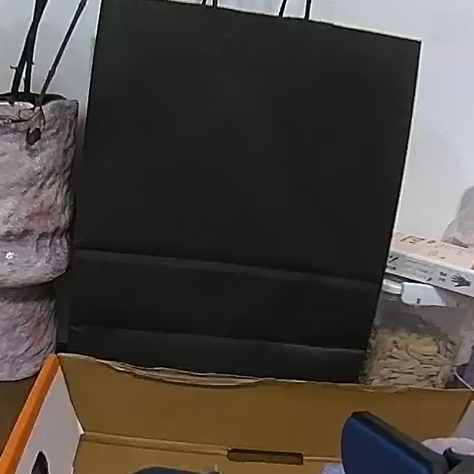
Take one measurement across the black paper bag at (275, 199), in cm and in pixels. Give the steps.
Physical size ≈ 25.2 cm
Opposite edges: (76, 170), (393, 217)
Apparent size = √((393 - 76)² + (217 - 170)²) = 320 px
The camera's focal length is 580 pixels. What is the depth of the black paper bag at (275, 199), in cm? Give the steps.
Distance = focal length · physical size / apparent size = 580 · 25.2 / 320 = 45.7 cm
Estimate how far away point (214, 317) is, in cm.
46.6
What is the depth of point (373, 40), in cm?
38.9
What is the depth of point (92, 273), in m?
0.454
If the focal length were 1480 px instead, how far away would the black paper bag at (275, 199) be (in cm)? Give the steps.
Distance = focal length · physical size / apparent size = 1480 · 25.2 / 320 = 116.5 cm
